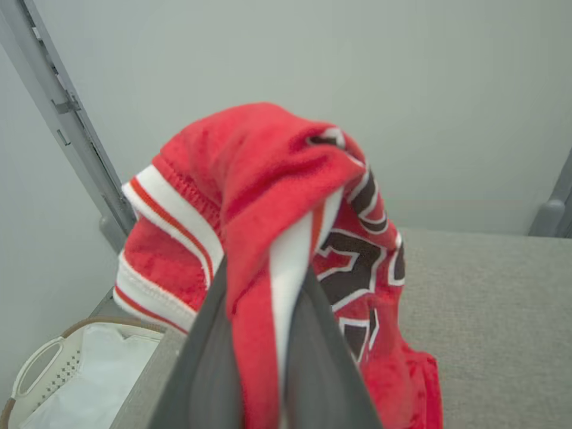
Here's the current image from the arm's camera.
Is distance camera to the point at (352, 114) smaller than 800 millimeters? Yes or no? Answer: yes
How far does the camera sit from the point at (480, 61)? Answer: around 441 millimeters
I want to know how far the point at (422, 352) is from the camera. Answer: around 231 millimeters
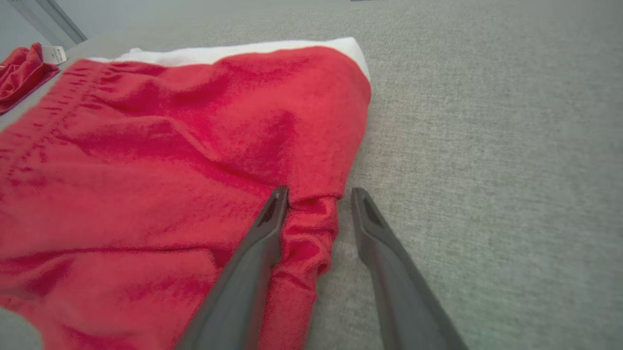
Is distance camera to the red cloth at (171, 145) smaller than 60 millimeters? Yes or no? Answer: no
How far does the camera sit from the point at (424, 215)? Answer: around 92 millimeters
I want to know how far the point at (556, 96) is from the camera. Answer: around 112 millimeters
